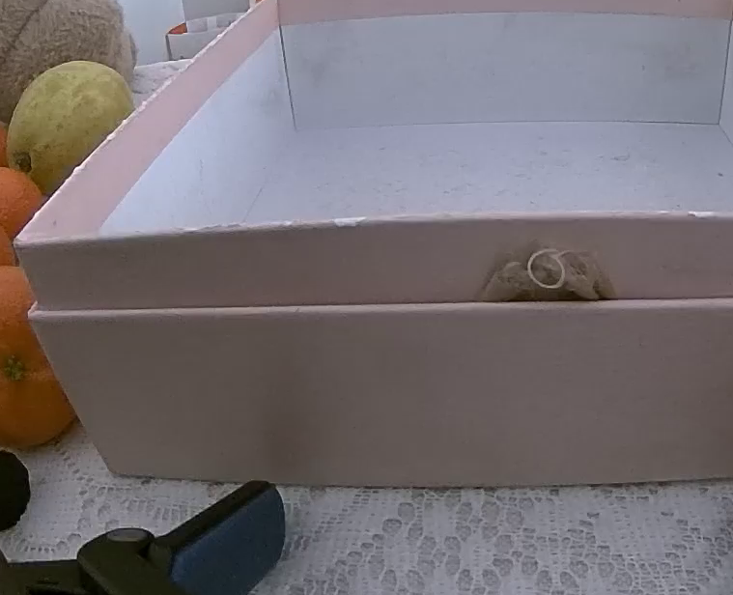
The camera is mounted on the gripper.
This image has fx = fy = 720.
Input: Estimate the real-world distance between the spot at (286, 306) and the spot at (482, 111). Use centimetres.
Output: Roughly 20.4 cm in a straight line.
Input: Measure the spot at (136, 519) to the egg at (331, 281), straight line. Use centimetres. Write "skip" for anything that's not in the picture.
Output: skip
Input: Find an empty pink box and give the pixel. Write "skip" for anything that's not in the picture.
Output: (511, 307)
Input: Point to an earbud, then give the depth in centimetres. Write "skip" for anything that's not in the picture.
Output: skip
Input: Camera distance of the spot at (349, 95), in centimetres?
Output: I'd say 29.8 cm.
